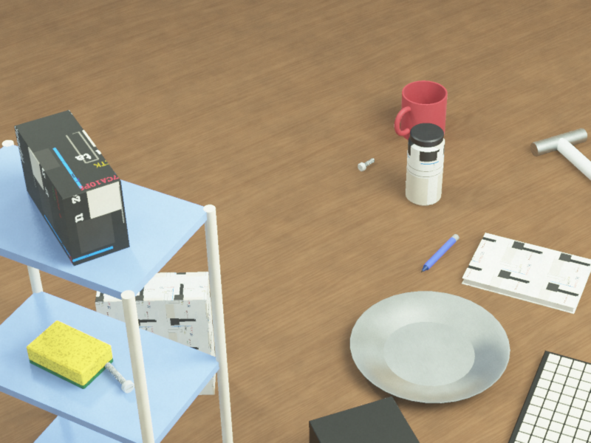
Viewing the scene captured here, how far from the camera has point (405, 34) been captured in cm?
265.4

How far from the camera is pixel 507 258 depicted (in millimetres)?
2041

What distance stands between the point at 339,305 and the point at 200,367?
1.628 ft

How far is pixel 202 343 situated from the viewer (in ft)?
5.770

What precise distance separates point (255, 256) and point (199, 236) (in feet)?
0.374

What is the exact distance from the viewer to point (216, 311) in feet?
4.825

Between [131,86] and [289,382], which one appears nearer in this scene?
[289,382]

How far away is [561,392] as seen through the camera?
5.897 feet

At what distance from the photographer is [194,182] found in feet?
7.362

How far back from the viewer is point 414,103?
227.9cm

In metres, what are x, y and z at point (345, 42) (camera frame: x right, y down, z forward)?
(0.108, -0.387, 2.632)

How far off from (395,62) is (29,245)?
137.6 cm

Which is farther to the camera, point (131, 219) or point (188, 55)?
point (188, 55)

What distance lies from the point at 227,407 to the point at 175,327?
202mm

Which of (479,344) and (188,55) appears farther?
(188,55)

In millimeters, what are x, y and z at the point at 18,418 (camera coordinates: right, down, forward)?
(-408, 290, 1796)

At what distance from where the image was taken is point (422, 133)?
2105mm
